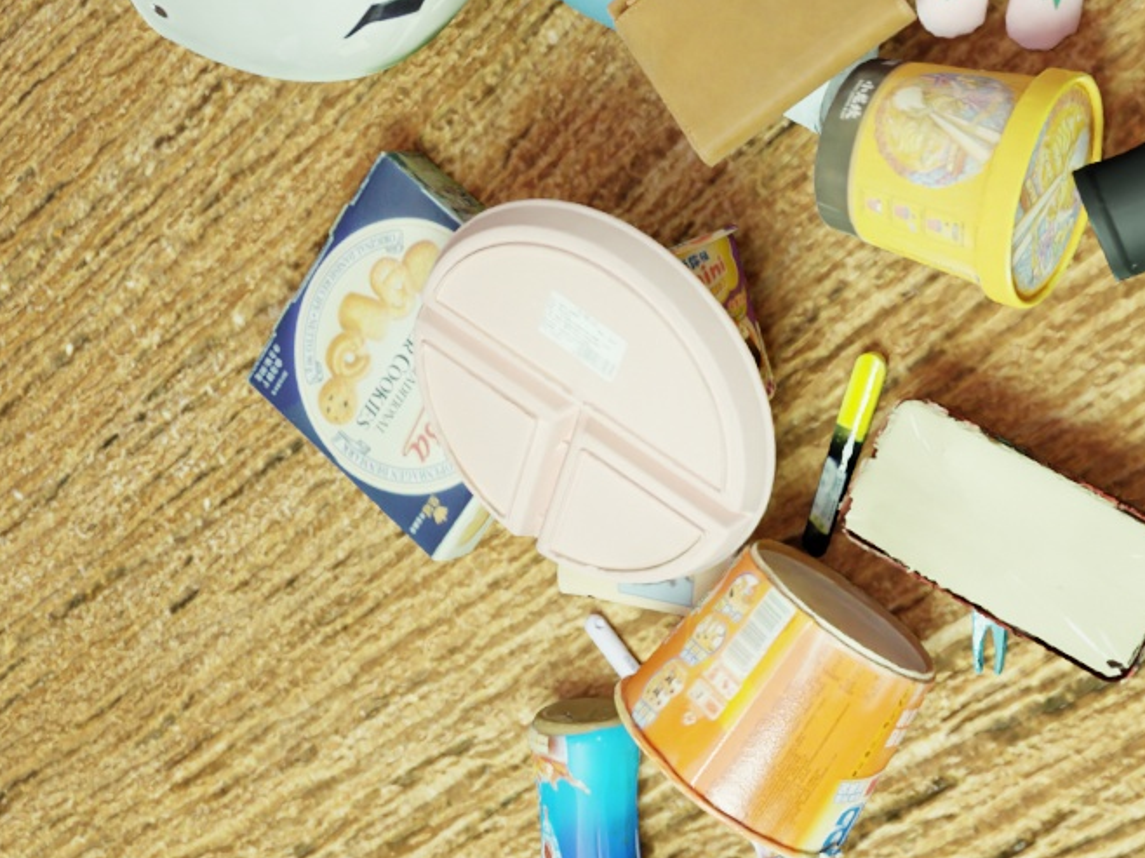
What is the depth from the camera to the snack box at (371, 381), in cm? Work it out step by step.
Opposite edges: (417, 154), (433, 559)
Actual span across the view ≈ 24.9 cm
Apparent span = √((433 - 417)² + (559 - 154)²) = 405 px
Focal length ≈ 1600 px
Distance from the camera = focal length · actual span / apparent span = 1600 · 24.9 / 405 = 98.4 cm
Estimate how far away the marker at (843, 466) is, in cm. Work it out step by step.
Opposite edges: (876, 352), (809, 554)
Actual span across the view ≈ 11.9 cm
Apparent span = √((876 - 809)² + (554 - 352)²) = 213 px
Distance from the camera = focal length · actual span / apparent span = 1600 · 11.9 / 213 = 89.4 cm
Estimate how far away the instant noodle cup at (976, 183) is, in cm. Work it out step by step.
Opposite edges: (815, 156), (1100, 156)
Actual span across the view ≈ 14.5 cm
Apparent span = 1100 - 815 = 285 px
Distance from the camera = focal length · actual span / apparent span = 1600 · 14.5 / 285 = 81.4 cm
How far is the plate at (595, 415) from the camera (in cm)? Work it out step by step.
Opposite edges: (598, 209), (598, 575)
Actual span across the view ≈ 19.6 cm
Apparent span = 575 - 209 = 366 px
Distance from the camera = focal length · actual span / apparent span = 1600 · 19.6 / 366 = 85.7 cm
